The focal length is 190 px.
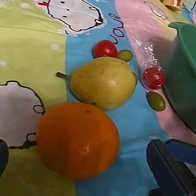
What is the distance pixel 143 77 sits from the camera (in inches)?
10.19

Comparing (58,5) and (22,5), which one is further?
(58,5)

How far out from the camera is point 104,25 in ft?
0.999

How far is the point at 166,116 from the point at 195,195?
0.627ft

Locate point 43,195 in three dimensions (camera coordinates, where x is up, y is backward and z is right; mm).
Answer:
(-76, -131, -40)

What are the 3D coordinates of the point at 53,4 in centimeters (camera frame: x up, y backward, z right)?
(14.9, -27.5, -6.8)

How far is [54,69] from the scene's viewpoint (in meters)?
0.207

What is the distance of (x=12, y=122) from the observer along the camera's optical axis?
15.2 cm

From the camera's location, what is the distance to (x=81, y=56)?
23.8 cm

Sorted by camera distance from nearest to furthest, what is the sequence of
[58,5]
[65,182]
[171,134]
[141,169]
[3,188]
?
[3,188] < [65,182] < [141,169] < [171,134] < [58,5]

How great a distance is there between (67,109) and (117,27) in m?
0.239

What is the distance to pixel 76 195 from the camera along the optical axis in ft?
0.469

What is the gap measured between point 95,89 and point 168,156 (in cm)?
9.9

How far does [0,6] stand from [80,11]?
13.2 cm

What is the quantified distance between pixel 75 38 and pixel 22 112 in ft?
0.436

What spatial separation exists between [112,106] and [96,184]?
0.076 metres

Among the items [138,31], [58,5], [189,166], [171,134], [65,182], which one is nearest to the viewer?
[65,182]

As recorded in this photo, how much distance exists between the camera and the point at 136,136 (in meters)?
0.206

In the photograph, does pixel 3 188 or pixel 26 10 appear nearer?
pixel 3 188

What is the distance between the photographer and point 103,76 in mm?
175

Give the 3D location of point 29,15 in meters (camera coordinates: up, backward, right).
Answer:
(0.114, -0.235, -0.092)

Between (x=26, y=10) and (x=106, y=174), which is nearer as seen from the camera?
(x=106, y=174)

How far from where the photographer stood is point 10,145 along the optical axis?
140 millimetres
